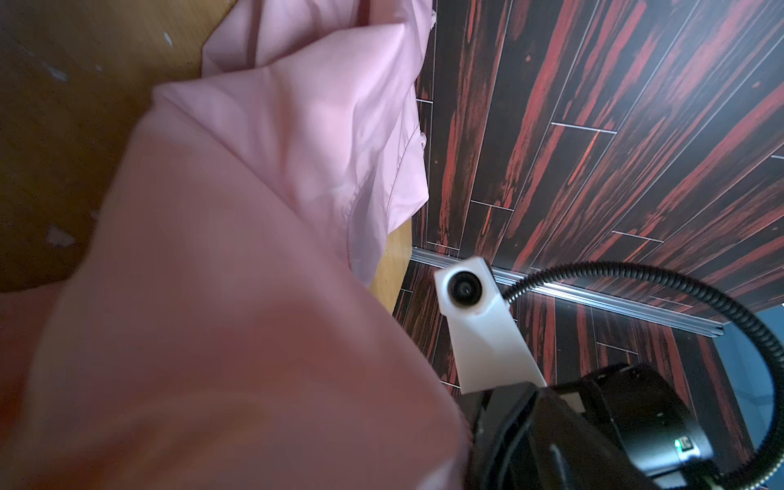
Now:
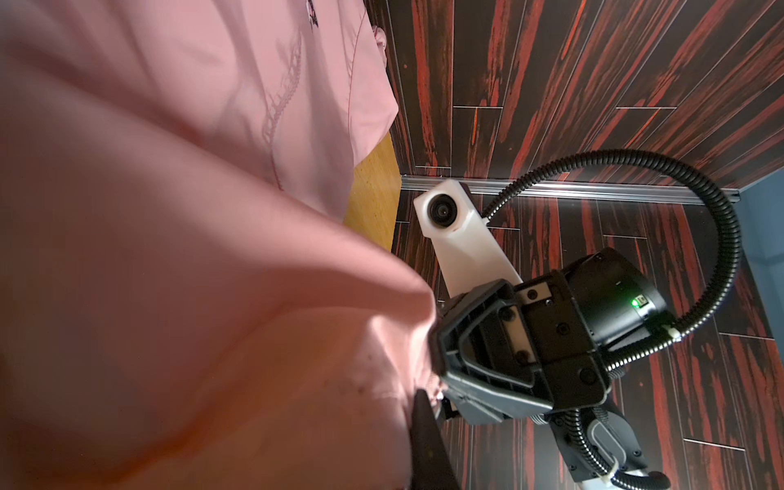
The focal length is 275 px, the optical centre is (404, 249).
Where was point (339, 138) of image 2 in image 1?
[380, 215]
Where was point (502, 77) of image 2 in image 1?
[516, 187]
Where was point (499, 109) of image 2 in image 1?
[510, 211]
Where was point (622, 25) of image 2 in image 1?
[619, 171]
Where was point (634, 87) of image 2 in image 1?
[628, 218]
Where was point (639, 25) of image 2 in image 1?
[633, 174]
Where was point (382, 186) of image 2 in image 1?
[396, 255]
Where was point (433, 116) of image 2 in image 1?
[452, 204]
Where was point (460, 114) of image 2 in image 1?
[476, 208]
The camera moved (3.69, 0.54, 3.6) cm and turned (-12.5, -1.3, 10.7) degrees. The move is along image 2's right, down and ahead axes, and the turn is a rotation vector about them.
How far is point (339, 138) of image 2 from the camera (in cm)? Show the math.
Match in image 1: (380, 215)
Lens distortion: small
Without the rotation = (380, 215) rotated by (12.5, 1.3, -10.7) degrees = (373, 157)
Disparity in x = 373 − 339 = 34 px
Pixels from centre = 373 − 404 = -31 px
Depth = (focal length × move right − pixels from centre × move ahead) / disparity = (275 × 3.69 − (-31) × 3.6) / 34 = (1014.75 − (-111.6)) / 34 = 1126.35 / 34 = 33.1 cm
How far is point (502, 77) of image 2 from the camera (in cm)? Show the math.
Match in image 1: (516, 187)
Lens distortion: small, but non-square pixels can throw off triangulation
Depth ≈ 54.7 cm
